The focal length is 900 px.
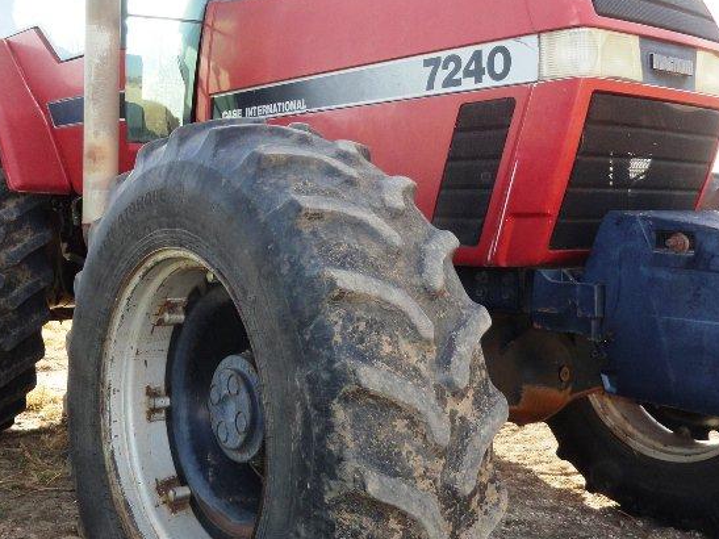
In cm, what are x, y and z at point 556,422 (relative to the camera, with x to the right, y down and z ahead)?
(78, 60, 373)

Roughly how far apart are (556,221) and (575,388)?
0.61m

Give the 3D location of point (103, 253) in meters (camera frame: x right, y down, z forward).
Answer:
(-0.67, -0.04, 2.32)

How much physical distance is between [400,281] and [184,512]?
1019 mm

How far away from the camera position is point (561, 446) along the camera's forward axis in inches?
148

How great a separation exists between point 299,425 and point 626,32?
1.43m

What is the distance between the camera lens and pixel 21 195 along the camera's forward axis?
3.57 m

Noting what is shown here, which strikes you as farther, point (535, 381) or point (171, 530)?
point (535, 381)

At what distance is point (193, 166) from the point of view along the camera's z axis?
2051 millimetres

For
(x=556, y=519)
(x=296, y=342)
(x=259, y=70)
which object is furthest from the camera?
(x=556, y=519)

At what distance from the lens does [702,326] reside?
239cm

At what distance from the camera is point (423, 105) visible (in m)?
2.56

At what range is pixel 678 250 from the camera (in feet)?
8.10

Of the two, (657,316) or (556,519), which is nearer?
(657,316)

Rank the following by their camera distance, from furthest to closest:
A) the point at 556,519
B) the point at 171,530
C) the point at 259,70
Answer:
1. the point at 556,519
2. the point at 259,70
3. the point at 171,530

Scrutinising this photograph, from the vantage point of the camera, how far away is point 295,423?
174 cm

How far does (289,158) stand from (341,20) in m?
0.92

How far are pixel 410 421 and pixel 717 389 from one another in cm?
107

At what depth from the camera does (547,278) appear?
8.58ft

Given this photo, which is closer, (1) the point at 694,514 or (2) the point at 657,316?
(2) the point at 657,316

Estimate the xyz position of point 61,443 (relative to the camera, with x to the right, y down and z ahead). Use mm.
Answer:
(-1345, 782, 4031)

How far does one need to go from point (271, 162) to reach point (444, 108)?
775 millimetres

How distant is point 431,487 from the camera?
1.71 m
